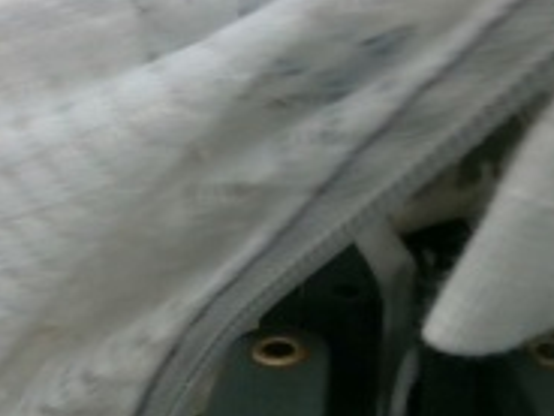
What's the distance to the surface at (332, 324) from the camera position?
8 centimetres.
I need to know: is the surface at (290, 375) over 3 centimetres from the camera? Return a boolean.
True
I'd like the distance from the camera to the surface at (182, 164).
8 centimetres.
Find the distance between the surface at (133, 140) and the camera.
8 centimetres.
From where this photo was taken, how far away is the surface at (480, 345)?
7 centimetres.
